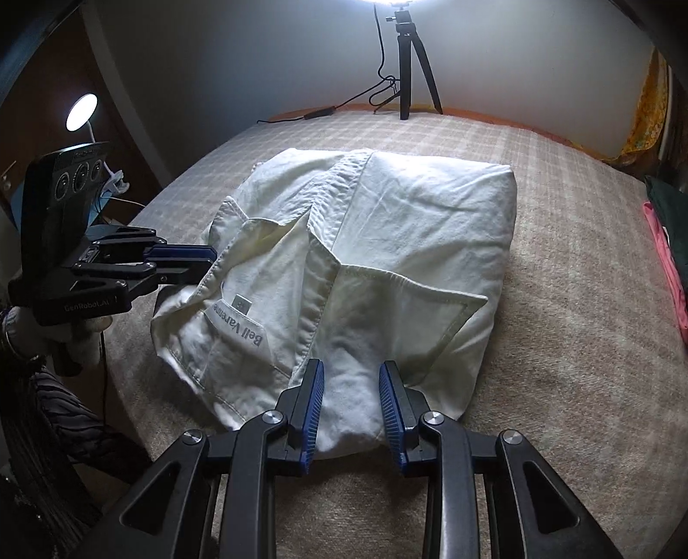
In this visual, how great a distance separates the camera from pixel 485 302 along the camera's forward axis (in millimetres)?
108

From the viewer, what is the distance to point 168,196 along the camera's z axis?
432 mm

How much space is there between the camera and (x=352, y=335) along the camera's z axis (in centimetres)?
12.3

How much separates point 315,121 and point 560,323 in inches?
20.31

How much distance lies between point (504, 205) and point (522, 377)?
9.7 centimetres

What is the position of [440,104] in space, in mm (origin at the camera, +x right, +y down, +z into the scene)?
(166, -312, 377)

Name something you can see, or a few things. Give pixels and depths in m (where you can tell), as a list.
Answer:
- small lamp (82, 112)
- shirt (409, 214): 0.142 m

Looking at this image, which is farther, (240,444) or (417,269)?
(417,269)

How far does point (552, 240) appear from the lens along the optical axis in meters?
0.17

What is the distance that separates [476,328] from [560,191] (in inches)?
9.49

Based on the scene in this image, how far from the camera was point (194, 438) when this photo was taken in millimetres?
60

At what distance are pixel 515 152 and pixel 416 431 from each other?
14.16 inches

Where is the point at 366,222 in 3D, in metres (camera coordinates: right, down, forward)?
(0.013, -0.032, 0.150)

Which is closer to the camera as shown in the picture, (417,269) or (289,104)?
(417,269)

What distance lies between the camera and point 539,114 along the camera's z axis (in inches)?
11.86

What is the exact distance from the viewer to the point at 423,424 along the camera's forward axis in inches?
2.80

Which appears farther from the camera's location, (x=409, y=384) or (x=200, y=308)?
(x=200, y=308)

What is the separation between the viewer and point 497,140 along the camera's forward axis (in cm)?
29.6
